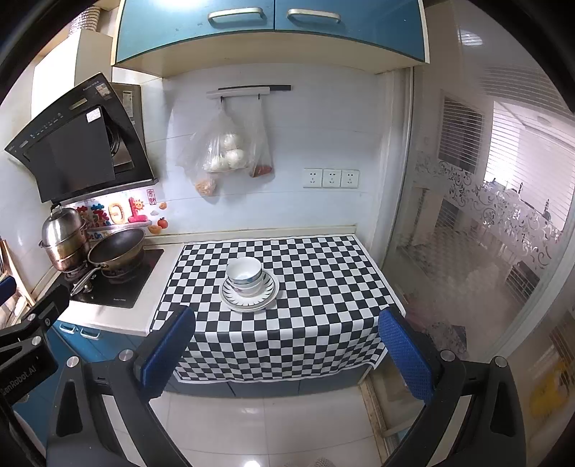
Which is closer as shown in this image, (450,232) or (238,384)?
(450,232)

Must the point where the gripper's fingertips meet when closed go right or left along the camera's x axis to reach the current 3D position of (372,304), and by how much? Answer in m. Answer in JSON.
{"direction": "right", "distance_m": 0.302}

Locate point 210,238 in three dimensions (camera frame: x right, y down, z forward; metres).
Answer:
(-0.404, -0.032, 1.135)

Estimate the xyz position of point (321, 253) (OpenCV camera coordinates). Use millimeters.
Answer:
(165, 39, 1008)

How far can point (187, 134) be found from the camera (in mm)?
822

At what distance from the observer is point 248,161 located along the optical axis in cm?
86.6

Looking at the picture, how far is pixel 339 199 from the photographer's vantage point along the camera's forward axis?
1.09m

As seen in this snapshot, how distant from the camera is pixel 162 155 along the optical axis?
0.86 m

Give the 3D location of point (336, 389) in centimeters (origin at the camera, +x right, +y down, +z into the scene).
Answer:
(31.6, 90.9, 113.3)

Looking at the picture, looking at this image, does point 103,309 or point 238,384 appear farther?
point 238,384

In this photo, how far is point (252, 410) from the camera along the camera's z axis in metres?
1.02

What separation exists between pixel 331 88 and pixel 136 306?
1224 millimetres

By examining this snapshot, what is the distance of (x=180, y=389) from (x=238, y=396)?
350 mm

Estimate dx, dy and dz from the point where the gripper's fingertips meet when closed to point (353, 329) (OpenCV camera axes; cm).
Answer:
(21.9, 24.2, 52.9)

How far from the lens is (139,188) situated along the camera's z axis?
36.61 inches

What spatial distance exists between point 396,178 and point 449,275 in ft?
1.73

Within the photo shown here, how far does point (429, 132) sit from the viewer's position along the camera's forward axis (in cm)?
65.5

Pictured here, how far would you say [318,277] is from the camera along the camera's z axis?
2.813 ft

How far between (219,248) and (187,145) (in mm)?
525

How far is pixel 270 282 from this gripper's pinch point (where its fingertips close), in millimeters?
645

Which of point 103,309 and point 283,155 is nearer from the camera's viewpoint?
point 103,309

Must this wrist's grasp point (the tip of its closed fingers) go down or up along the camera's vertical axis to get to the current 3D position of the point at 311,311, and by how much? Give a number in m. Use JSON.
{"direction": "down", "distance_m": 0.185}

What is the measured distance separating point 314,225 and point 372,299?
55.1 cm

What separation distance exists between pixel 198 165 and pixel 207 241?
426 mm

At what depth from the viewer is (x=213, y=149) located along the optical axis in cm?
78.3
